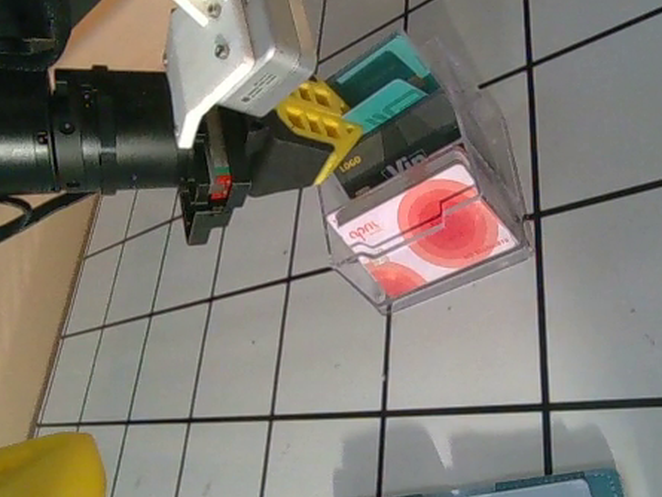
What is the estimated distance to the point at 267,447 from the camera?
39.7 centimetres

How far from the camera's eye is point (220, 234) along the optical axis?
0.534 meters

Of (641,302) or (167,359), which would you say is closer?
(641,302)

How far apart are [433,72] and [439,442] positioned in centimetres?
19.7

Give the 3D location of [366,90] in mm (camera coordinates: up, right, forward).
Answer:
(89, 20, 328)

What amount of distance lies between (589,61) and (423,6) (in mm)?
164

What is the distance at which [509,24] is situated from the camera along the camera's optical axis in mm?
368

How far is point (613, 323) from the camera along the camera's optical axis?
10.20 inches

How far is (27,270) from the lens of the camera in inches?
31.06

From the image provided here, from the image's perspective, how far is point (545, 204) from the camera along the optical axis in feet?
1.002

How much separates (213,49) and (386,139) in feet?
0.401

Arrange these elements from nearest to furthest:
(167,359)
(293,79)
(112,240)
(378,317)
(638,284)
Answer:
1. (293,79)
2. (638,284)
3. (378,317)
4. (167,359)
5. (112,240)

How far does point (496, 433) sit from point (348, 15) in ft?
1.225

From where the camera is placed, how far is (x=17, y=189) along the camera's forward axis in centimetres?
25.8

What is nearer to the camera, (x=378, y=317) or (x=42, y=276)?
(x=378, y=317)

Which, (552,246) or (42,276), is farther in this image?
(42,276)

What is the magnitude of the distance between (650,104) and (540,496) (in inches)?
7.68

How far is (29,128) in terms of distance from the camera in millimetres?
248

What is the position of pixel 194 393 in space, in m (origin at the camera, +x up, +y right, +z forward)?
(-0.116, -0.109, 0.480)

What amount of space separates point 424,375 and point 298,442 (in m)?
0.105

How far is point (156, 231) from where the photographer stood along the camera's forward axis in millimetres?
629

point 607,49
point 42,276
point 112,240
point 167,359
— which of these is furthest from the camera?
point 42,276

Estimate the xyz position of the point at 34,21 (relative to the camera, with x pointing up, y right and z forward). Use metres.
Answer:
(0.094, -0.123, 0.251)
